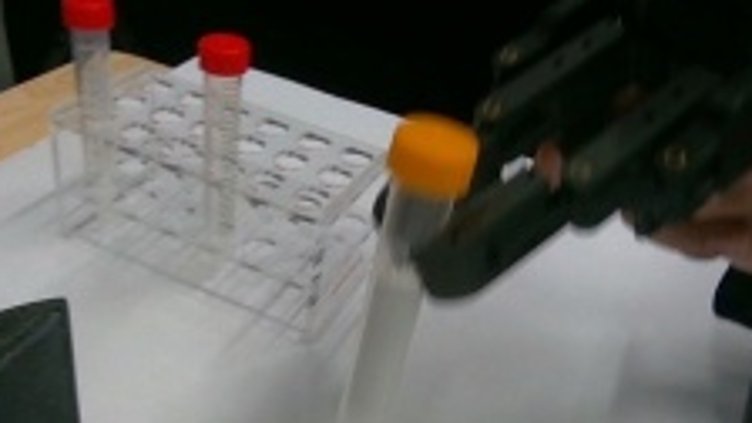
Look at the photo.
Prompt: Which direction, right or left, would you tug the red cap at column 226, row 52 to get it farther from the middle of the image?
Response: Left.

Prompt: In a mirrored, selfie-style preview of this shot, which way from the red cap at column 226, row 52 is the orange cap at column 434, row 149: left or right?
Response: Left.

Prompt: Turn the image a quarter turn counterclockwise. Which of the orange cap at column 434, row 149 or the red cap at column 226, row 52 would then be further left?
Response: The red cap.

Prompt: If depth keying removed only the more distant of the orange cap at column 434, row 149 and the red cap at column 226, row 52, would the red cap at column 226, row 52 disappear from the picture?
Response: Yes.

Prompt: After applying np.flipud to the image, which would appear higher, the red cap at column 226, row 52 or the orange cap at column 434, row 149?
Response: The orange cap.

